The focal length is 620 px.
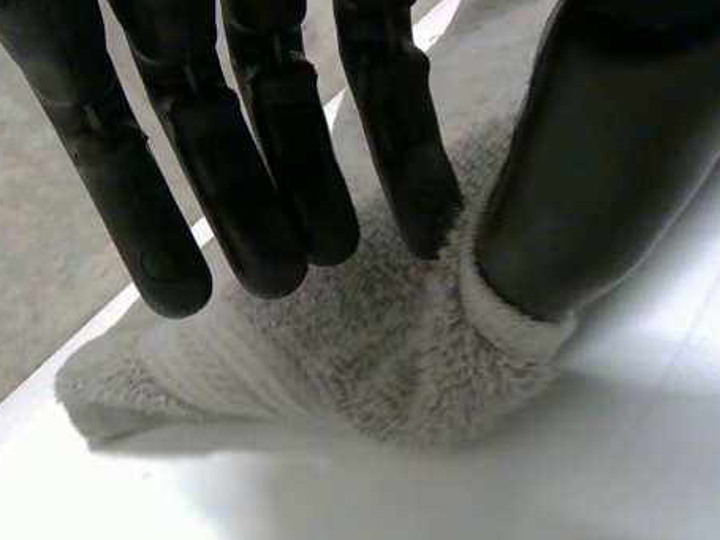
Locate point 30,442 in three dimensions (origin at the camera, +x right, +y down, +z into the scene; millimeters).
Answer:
(-216, 113, 398)

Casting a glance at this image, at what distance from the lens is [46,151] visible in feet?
1.807

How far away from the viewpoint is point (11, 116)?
0.537 m

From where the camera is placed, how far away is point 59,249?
55.4cm

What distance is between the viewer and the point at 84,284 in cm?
56.4

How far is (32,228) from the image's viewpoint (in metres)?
0.542

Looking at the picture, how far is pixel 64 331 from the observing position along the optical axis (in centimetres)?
55.2

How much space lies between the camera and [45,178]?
0.550 meters

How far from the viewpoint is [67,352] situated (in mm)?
527
